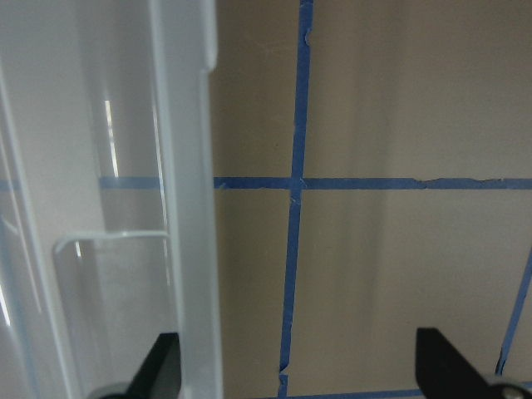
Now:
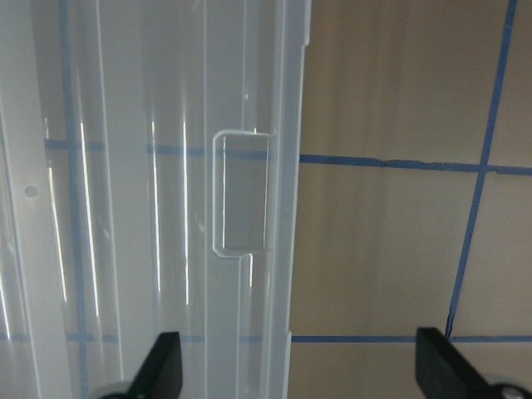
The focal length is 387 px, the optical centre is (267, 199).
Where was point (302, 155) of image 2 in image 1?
[315, 179]
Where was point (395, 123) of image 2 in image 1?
[441, 130]
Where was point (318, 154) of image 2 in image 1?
[336, 176]
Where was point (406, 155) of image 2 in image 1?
[455, 171]
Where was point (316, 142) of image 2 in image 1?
[333, 161]
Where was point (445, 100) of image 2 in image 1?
[511, 96]
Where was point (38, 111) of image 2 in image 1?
out of view
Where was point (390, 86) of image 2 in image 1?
[435, 80]
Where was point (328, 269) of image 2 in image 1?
[350, 318]
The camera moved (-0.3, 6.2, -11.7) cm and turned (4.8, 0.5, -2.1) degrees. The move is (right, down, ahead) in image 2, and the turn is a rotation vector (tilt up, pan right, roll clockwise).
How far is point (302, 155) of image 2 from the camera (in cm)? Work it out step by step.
Same point in image 1: (315, 179)
Lens distortion: small
Without the rotation = (315, 179) rotated by (-4.8, -0.5, 2.1) degrees = (312, 213)
Disparity in y = 213 - 155 = 58 px
Pixels from centre = 213 - 199 = 14 px
Depth = (focal length * move down - pixels from centre * move ahead) / disparity = (387 * 6.2 - 14 * (-11.7)) / 58 = (2399.4 - (-163.8)) / 58 = 2563.2 / 58 = 44.2 cm
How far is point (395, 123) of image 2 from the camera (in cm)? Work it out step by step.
Same point in image 1: (441, 130)
Lens distortion: small
Without the rotation = (441, 130) rotated by (-4.8, -0.5, 2.1) degrees = (437, 169)
Disparity in y = 169 - 123 = 46 px
Pixels from centre = 169 - 199 = -30 px
Depth = (focal length * move down - pixels from centre * move ahead) / disparity = (387 * 6.2 - (-30) * (-11.7)) / 46 = (2399.4 - 351) / 46 = 2048.4 / 46 = 44.5 cm
